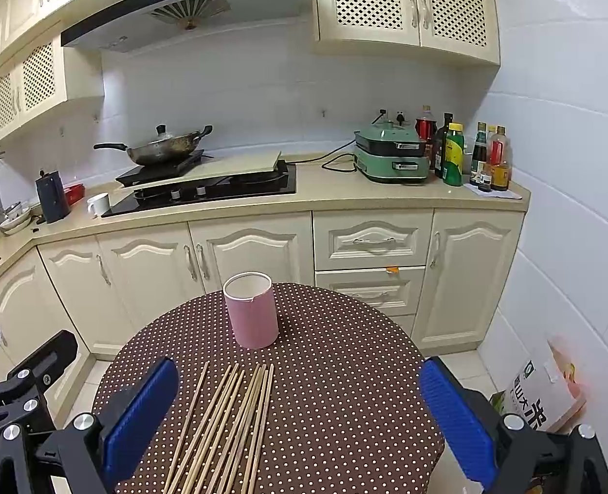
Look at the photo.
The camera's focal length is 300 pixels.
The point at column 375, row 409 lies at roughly thirty-six centimetres from the camera.
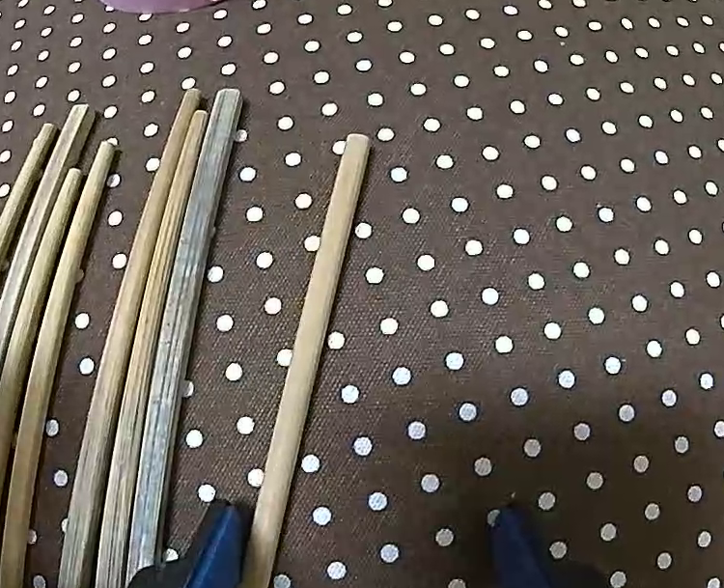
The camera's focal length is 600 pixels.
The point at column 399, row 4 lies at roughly fifteen centimetres from the camera.
